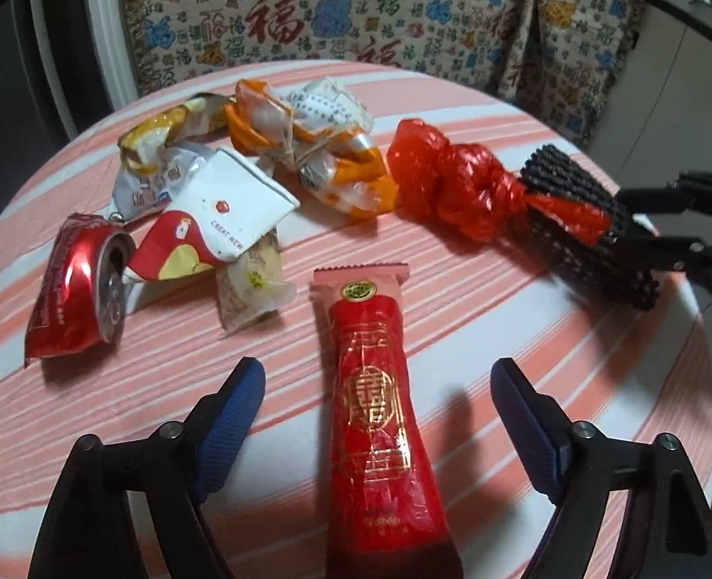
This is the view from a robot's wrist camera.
Q1. Depth ordering question: the spot at pixel 268,81 in front of the spot at pixel 274,140 relative to the camera?
A1. No

Q2. Range to the red sachet in m?
A2. Around 0.10 m

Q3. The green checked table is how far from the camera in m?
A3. Not found

Q4. What is the distance between the camera and the spot at pixel 107,245 in m?
A4. Around 0.11 m

